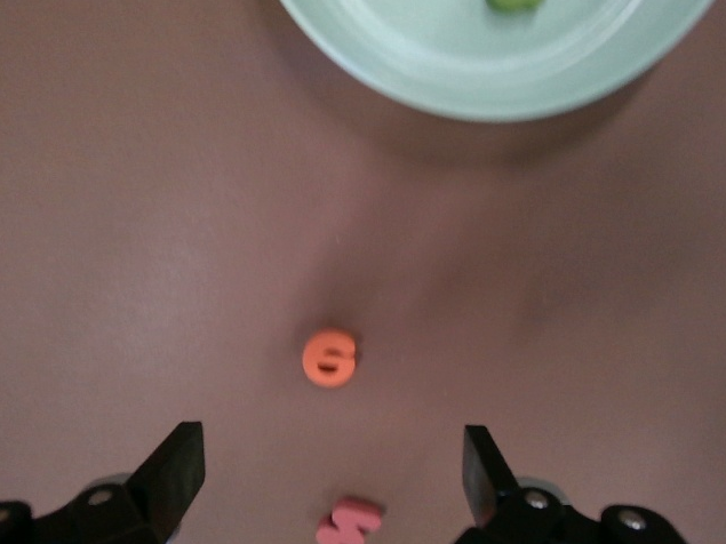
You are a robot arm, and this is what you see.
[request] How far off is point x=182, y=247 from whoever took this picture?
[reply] about 8.2 in
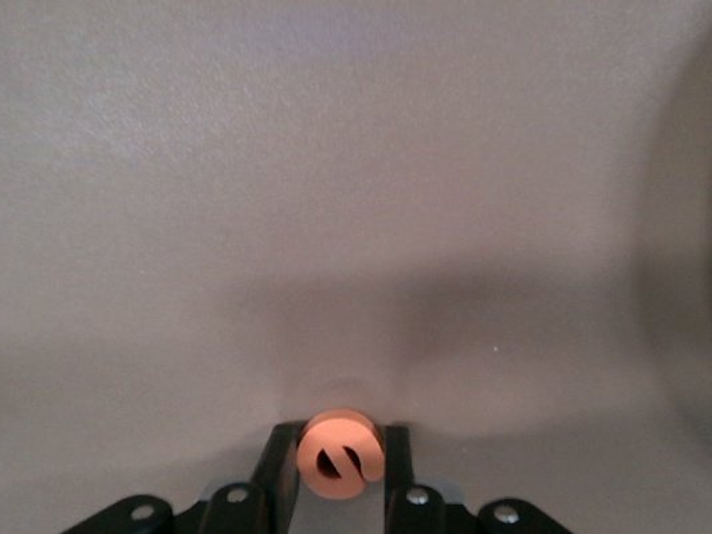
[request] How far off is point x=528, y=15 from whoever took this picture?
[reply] about 5.8 in
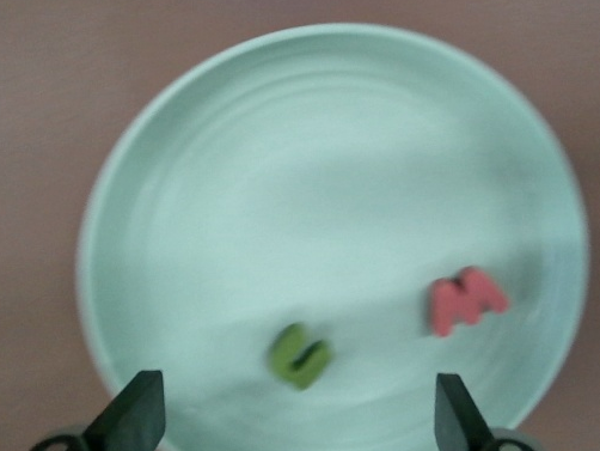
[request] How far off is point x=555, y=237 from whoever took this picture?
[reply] about 7.3 in
